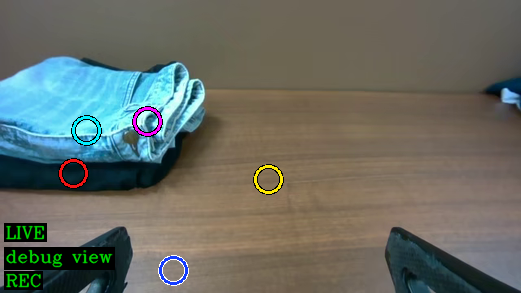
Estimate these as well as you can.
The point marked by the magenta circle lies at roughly 33 centimetres from the camera.
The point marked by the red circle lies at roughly 32 centimetres from the camera.
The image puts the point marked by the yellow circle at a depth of 37 centimetres.
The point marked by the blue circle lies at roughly 26 centimetres from the camera.
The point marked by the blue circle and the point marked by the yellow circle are 17 centimetres apart.
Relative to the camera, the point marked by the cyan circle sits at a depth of 32 centimetres.
